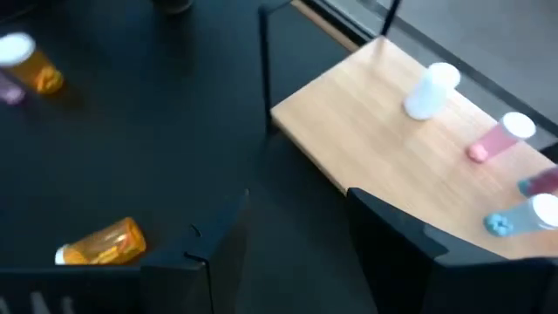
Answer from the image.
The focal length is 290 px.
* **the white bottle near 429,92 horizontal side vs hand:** right
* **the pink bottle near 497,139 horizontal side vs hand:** right
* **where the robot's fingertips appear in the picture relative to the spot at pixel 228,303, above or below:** above
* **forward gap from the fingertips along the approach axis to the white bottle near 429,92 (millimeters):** 198
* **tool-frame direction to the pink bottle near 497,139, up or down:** down
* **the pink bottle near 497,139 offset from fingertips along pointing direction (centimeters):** 16.1
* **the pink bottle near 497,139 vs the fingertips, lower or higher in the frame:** higher
